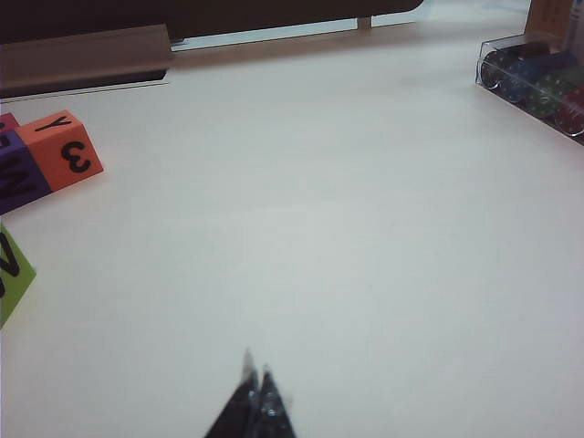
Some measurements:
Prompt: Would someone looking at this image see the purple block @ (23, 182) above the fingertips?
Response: Yes.

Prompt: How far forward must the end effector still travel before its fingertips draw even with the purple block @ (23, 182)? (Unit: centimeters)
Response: The axial distance from the jaws to the purple block @ (23, 182) is 26.1 centimeters.

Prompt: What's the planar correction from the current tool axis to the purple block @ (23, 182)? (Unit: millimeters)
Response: The sideways and vertical offset from the gripper's axis to the purple block @ (23, 182) is 238 millimeters left and 84 millimeters down.

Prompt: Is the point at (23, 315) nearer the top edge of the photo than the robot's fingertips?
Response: Yes.

